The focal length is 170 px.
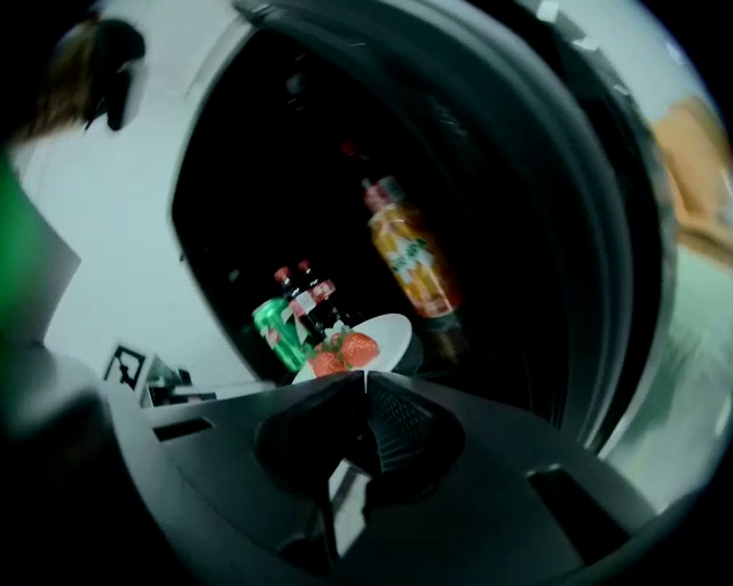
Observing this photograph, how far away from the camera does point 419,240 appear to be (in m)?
0.140

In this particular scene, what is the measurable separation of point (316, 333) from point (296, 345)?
0.046 m

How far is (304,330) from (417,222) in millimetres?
220

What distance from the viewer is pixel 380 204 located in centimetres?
19.8

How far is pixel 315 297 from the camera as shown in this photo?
0.315m

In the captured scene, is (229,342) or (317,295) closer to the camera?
(229,342)

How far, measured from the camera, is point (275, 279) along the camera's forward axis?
29.5 centimetres

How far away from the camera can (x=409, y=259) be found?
14.7cm

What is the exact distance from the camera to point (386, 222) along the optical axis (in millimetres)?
145

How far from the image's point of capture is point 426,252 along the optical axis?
5.55 inches

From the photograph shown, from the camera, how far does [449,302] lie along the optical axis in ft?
0.481

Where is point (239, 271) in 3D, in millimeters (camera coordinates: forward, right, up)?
(253, -215, 31)

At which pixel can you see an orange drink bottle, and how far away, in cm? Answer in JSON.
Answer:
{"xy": [410, 264], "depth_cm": 14.8}

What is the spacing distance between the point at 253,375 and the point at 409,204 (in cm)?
31.1

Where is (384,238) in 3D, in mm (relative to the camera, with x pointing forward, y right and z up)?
(152, 15, 47)

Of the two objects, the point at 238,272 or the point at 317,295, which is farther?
the point at 317,295

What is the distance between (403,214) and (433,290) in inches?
2.78

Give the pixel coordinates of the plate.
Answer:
[388,335]
